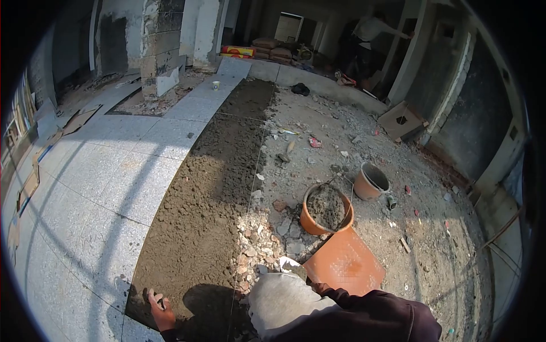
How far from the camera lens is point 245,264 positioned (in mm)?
638

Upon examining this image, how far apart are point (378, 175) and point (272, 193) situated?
2.329 feet

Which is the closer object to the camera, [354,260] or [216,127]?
[354,260]

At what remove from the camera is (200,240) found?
2.112ft

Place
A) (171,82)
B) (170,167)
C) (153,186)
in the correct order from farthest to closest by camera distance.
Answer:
(171,82) > (170,167) > (153,186)

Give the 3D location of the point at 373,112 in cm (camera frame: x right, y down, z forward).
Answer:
(172.7, -117.0, 233.8)

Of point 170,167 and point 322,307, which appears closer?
point 322,307

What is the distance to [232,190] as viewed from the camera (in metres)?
0.829

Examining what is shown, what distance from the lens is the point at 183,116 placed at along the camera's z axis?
1.131m

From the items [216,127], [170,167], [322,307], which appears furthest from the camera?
[216,127]

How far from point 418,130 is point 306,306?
2574 mm

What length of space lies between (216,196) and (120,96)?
1.829 metres

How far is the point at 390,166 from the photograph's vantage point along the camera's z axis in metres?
1.409

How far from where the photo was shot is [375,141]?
1.672 metres

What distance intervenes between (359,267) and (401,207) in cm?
73.2

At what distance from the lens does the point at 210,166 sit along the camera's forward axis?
0.915 meters

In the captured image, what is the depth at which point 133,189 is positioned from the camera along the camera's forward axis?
2.233 ft

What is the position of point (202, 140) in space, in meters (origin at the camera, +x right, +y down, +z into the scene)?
(-0.422, -0.275, 1.029)

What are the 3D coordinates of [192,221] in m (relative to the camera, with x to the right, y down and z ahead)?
(-0.328, 0.160, 0.688)

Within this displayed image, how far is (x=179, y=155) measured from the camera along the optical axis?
87.7 cm

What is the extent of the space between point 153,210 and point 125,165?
39.9cm

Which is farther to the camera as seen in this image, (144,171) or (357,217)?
(357,217)

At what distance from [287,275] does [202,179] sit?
0.690m
